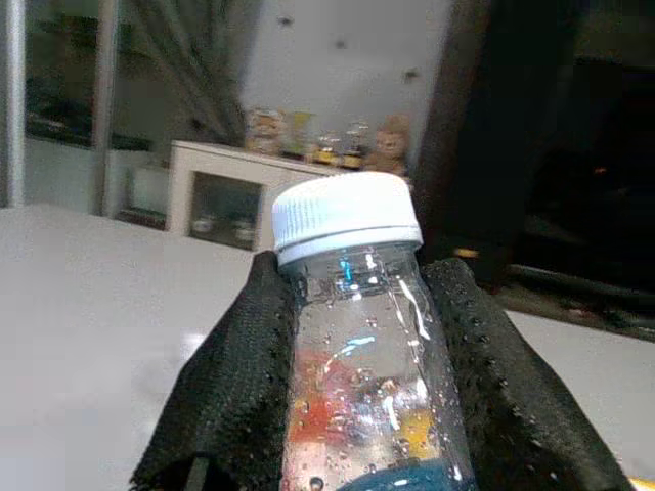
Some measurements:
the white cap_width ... 1.5 centimetres
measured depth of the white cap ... 8.3 centimetres
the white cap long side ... 3.1 centimetres
